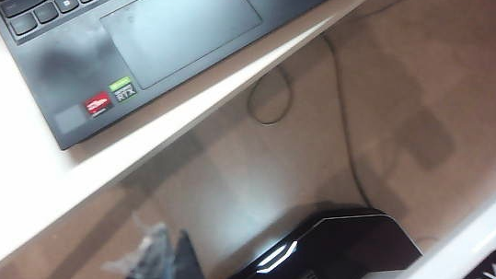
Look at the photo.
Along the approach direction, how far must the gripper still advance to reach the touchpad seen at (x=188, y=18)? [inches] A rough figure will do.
Still 11 in.
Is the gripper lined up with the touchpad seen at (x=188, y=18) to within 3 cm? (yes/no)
No
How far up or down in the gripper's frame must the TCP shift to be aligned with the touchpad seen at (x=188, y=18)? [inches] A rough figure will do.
It's 2 in down.
